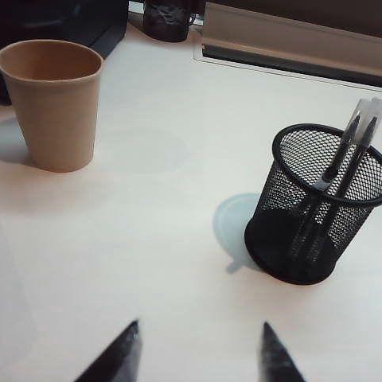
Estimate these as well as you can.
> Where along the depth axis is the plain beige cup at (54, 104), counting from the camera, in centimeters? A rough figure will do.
Roughly 27 centimeters
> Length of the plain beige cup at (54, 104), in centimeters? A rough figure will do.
Roughly 11 centimeters
